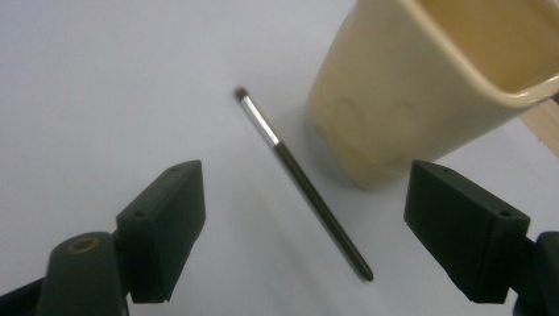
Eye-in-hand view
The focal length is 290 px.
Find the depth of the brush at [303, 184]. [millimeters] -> 191
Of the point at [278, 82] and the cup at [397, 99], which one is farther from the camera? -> point at [278, 82]
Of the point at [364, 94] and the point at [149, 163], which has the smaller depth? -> point at [364, 94]
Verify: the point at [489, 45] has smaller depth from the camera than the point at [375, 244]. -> yep
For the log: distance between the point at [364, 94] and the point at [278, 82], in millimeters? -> 93
